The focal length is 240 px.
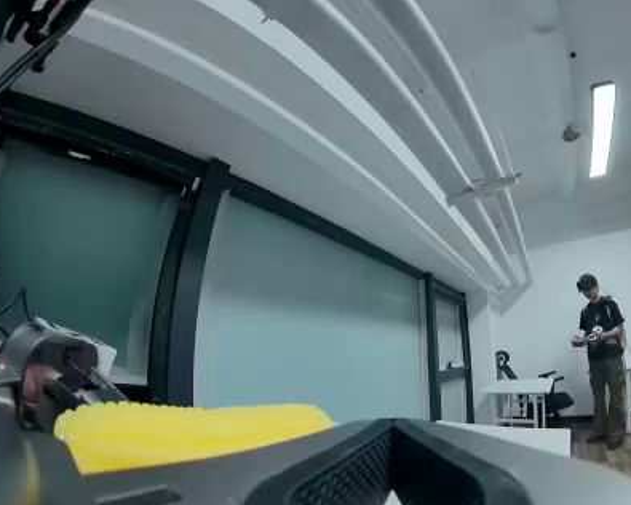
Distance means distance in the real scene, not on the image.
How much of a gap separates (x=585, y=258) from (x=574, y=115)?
5.786 feet

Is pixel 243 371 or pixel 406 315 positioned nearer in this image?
pixel 243 371

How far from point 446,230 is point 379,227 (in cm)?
62.4

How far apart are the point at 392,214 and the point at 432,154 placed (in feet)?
1.019

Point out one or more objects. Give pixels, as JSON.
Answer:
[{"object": "corn", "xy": [195, 432]}]

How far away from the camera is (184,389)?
57.8 centimetres

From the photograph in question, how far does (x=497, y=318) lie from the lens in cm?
246.3

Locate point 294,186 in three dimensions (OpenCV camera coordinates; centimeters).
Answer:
(-8.4, -25.6, 97.3)

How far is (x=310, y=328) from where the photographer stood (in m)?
0.981

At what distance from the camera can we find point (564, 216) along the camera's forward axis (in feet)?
7.216

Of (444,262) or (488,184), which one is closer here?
(488,184)

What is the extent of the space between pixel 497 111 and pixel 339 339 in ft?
7.695

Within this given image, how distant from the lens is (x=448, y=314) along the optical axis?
1923 mm

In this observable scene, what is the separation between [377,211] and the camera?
1065 mm

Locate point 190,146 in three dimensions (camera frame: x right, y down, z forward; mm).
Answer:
(-417, -352, 798)

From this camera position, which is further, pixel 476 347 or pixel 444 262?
pixel 476 347

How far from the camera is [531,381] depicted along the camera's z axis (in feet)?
4.328

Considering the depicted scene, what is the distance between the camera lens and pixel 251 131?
0.744 m
